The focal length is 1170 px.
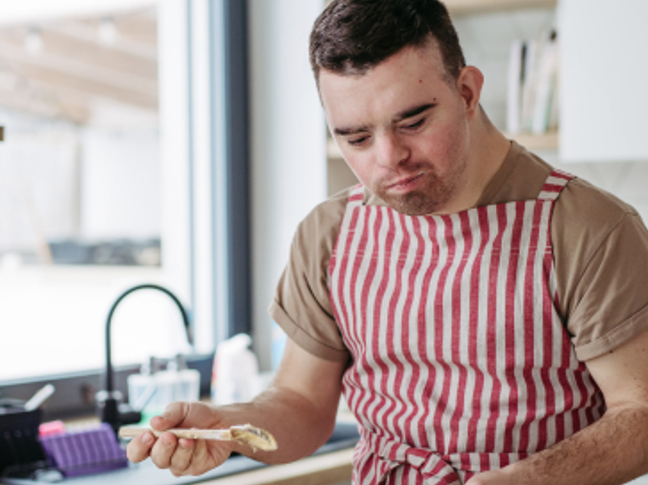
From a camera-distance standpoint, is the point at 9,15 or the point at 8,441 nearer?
the point at 8,441

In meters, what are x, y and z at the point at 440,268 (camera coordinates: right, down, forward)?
(0.15, 0.03, 1.56)

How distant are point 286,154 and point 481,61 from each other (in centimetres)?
59

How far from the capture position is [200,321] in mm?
3276

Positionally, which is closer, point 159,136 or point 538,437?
point 538,437

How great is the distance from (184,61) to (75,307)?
76 cm

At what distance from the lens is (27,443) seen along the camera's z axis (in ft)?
7.43

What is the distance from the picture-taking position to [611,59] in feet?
8.78

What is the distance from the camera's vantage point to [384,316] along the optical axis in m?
1.58

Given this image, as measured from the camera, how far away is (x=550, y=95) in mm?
2901

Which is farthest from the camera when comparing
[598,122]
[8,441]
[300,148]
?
[300,148]

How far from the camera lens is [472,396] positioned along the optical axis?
151 centimetres

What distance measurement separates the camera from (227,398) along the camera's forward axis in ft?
9.13

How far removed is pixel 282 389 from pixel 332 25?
21.9 inches

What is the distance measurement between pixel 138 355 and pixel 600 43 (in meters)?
1.46

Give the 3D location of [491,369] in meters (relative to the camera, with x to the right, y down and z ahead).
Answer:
(0.22, 0.16, 1.50)

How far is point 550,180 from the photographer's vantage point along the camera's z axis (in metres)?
1.52

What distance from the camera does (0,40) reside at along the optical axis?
9.33 ft

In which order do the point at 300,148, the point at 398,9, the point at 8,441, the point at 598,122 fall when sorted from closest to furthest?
1. the point at 398,9
2. the point at 8,441
3. the point at 598,122
4. the point at 300,148

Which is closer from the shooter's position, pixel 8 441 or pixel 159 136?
pixel 8 441

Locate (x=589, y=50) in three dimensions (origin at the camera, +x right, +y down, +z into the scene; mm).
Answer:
(613, -442, 2705)

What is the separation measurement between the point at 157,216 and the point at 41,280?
1.48 feet

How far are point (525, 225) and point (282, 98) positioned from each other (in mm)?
1834
